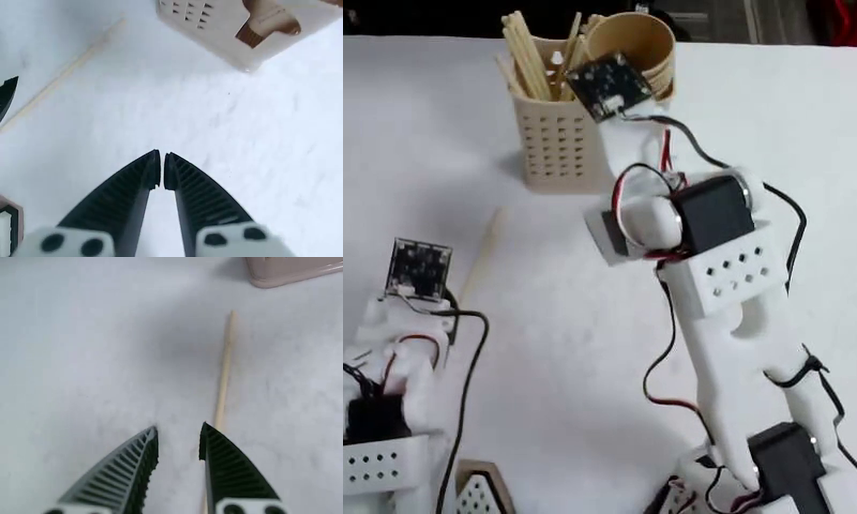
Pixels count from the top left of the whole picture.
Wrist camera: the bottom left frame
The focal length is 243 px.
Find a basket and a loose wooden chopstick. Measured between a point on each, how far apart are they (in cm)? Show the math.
Basket: pixel (289, 270), depth ≈ 18.9 cm
Loose wooden chopstick: pixel (224, 369), depth ≈ 18.3 cm
Difference in the image plane ≈ 9.3 cm
Depth difference = 18.9 - 18.3 = 0.6 cm
Total distance = √(difference in the image plane² + depth difference²) = √(9.3² + 0.6²) = 9.3 cm
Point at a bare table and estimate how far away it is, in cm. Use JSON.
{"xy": [81, 337], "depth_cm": 22.4}
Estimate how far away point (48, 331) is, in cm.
23.6
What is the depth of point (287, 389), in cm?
16.9
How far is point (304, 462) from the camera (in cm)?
15.4
